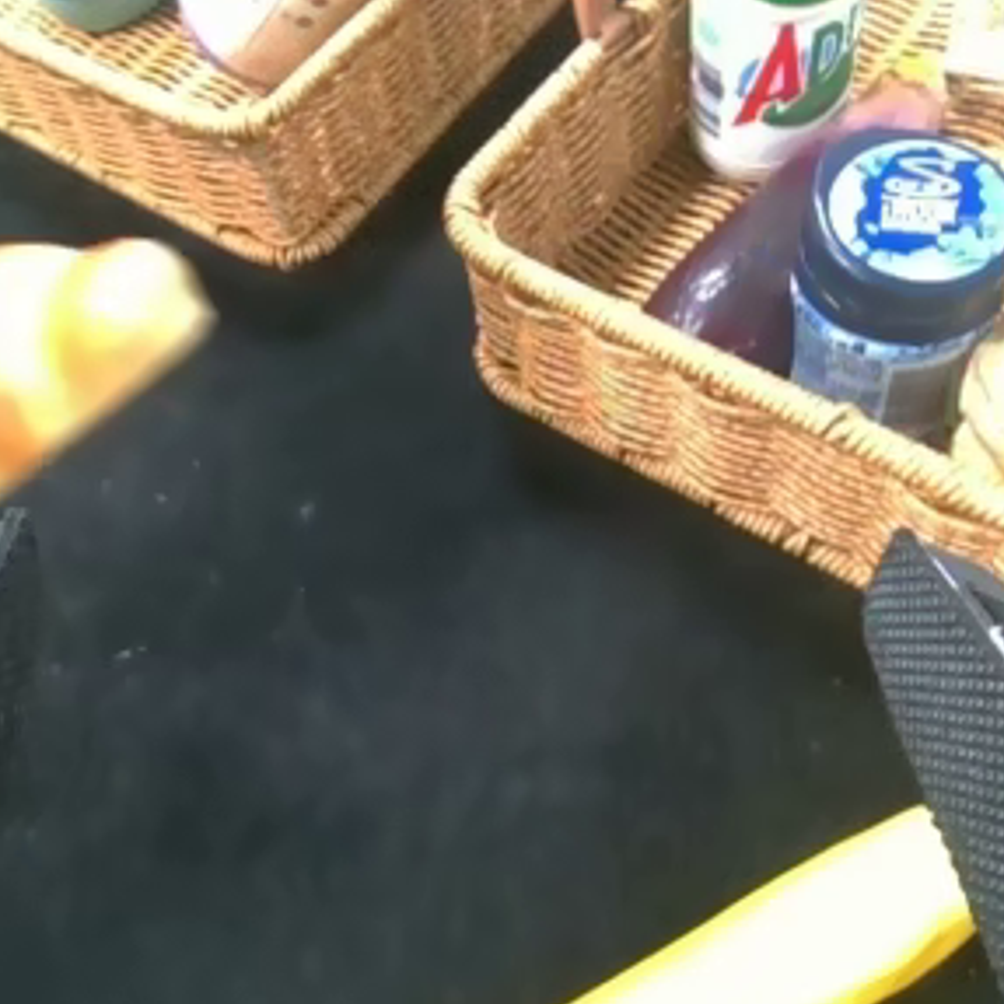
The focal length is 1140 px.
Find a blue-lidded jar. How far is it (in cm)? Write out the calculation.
Position in the image: (911, 243)
Endpoints: (804, 252), (999, 307)
Span in pixels = sqrt((999 - 804)^2 + (307 - 252)^2) = 203 px
True span ≈ 4.6 cm
Distance from the camera = focal length * true span / span in pixels = 1140 * 4.6 / 203 = 25.8 cm
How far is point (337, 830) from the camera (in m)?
0.328
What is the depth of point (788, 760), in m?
0.306
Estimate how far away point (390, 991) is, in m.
0.303
